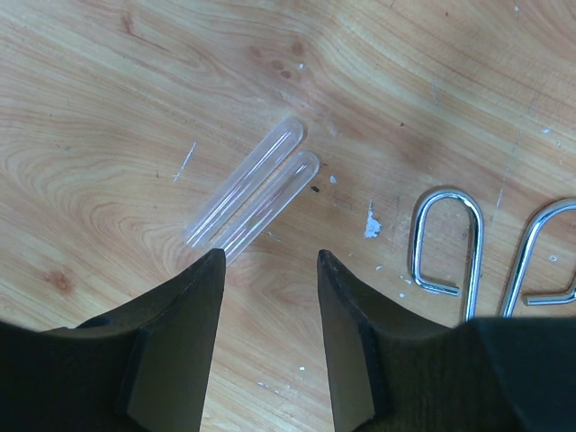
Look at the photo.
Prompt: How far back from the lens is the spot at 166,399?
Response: 77 millimeters

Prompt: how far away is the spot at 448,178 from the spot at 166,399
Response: 136 millimeters

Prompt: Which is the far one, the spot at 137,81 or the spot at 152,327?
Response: The spot at 137,81

